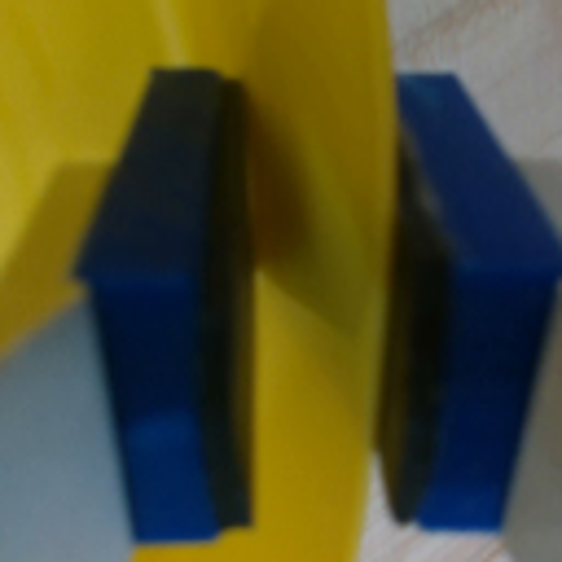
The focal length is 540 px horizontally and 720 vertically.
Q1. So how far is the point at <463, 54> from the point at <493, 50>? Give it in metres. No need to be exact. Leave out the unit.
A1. 0.01

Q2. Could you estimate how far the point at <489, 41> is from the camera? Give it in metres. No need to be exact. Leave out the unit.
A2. 0.16

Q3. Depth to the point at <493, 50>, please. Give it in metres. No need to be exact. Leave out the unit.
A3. 0.16

